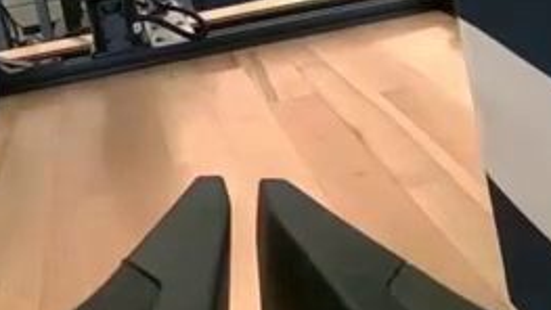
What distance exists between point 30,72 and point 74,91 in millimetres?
66

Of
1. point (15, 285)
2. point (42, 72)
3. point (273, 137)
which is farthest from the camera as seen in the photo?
point (42, 72)

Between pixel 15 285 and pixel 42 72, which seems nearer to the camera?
pixel 15 285

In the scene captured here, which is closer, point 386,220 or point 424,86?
point 386,220

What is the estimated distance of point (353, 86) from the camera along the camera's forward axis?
630 mm

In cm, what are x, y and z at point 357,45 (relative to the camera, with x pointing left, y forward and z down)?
(-8.3, 72.8, -11.6)

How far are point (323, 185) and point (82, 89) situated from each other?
0.351m

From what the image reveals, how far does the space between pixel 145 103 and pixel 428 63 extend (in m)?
0.269

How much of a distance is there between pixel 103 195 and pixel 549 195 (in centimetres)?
34.6

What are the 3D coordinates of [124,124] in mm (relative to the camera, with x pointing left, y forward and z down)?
(139, 617, -28)

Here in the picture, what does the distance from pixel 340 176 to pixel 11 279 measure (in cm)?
23.0

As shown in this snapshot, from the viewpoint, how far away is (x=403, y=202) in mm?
449

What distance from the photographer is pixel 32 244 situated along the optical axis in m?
0.455

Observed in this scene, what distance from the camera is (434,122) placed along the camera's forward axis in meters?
0.543

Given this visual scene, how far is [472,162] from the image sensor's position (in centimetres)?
48.5

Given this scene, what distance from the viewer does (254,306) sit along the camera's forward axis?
0.376 metres

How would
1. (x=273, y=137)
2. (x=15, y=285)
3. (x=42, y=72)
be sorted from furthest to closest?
(x=42, y=72) > (x=273, y=137) > (x=15, y=285)

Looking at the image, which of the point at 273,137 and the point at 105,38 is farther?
the point at 105,38

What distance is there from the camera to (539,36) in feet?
0.673

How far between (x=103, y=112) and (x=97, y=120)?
1.7 centimetres

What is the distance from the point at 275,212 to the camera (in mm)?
94

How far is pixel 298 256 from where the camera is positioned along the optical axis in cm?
8.4

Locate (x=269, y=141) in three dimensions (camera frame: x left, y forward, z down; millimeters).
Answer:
(7, 549, -11)
